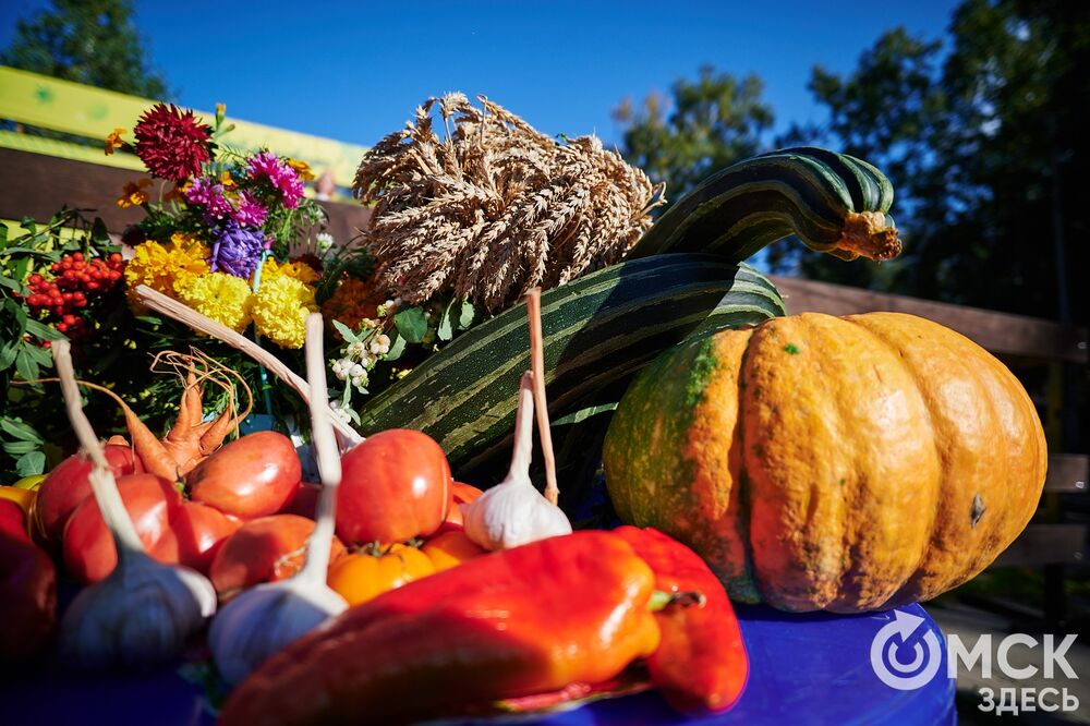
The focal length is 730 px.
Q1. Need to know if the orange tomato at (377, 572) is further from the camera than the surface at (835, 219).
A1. Nope

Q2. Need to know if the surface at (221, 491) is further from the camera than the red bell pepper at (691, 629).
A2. Yep

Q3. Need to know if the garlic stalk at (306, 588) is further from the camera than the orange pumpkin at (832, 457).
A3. Nope

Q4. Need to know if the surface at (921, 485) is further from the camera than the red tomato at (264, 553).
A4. Yep

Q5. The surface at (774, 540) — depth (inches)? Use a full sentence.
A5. From the lens, the surface at (774, 540) is about 17 inches away.

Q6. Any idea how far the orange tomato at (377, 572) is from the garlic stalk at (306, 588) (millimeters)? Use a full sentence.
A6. Measured point to point, the orange tomato at (377, 572) and the garlic stalk at (306, 588) are 46 millimeters apart.

